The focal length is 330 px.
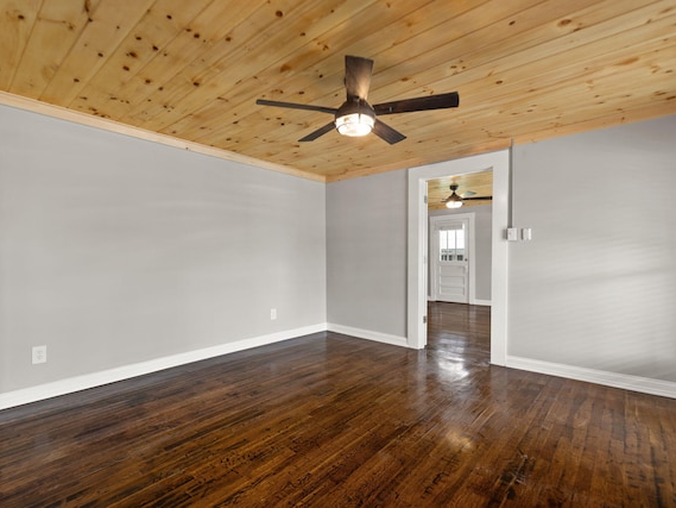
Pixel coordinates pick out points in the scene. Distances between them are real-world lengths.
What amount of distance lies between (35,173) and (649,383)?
5400mm

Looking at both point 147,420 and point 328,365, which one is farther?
point 328,365

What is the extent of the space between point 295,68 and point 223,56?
17.4 inches

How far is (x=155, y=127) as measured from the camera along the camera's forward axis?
317 cm

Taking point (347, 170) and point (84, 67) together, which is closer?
point (84, 67)

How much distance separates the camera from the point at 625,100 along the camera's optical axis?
2.67 meters

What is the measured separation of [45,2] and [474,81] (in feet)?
8.27

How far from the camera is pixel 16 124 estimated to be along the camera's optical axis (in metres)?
2.52

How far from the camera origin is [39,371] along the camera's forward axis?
261 cm

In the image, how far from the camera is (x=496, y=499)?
1629mm

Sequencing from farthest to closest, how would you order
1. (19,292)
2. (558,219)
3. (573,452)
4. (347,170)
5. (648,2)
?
(347,170) → (558,219) → (19,292) → (573,452) → (648,2)

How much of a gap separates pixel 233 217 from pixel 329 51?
2483mm

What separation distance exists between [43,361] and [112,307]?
619 millimetres

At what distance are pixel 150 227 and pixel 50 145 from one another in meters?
1.00

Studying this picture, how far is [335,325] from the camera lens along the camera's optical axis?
5.07 m

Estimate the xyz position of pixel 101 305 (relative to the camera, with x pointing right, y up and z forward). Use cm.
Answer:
(-215, -46, 293)

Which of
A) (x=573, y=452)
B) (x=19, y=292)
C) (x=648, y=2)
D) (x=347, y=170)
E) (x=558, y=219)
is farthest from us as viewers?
(x=347, y=170)

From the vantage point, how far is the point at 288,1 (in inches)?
62.4

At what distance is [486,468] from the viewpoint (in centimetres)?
186

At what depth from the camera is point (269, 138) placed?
11.3 ft

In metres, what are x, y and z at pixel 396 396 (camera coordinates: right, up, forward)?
(0.48, -1.20, 2.79)

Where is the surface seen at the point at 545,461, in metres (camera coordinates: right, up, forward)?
(1.19, -1.19, 1.94)

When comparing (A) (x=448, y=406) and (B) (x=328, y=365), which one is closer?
(A) (x=448, y=406)
